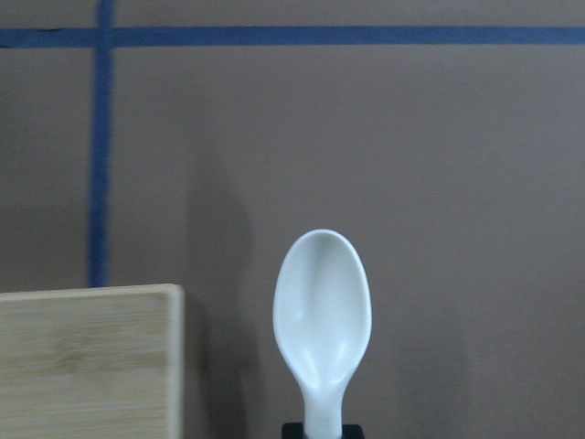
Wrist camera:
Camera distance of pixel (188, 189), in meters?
Approx. 0.211 m
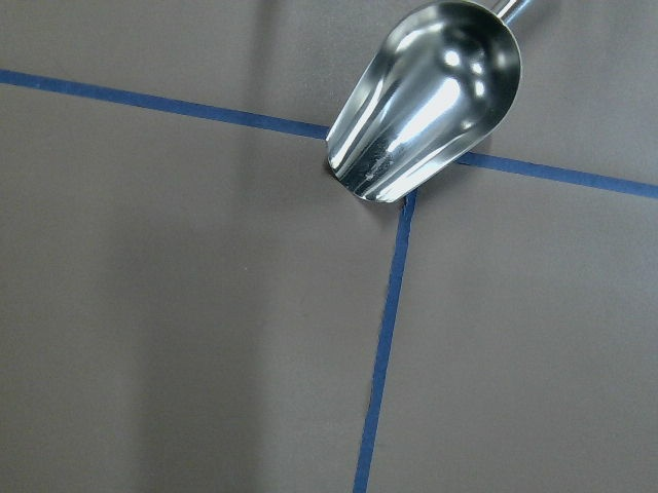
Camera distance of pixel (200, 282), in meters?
Approx. 0.361 m
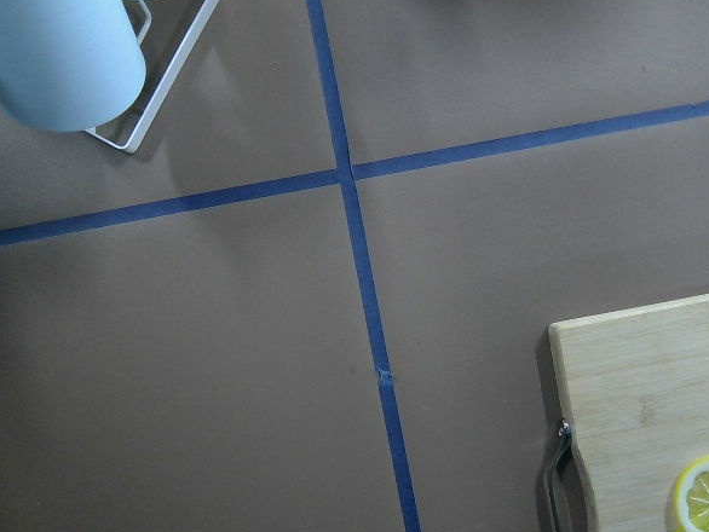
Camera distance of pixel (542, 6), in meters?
Approx. 0.368 m
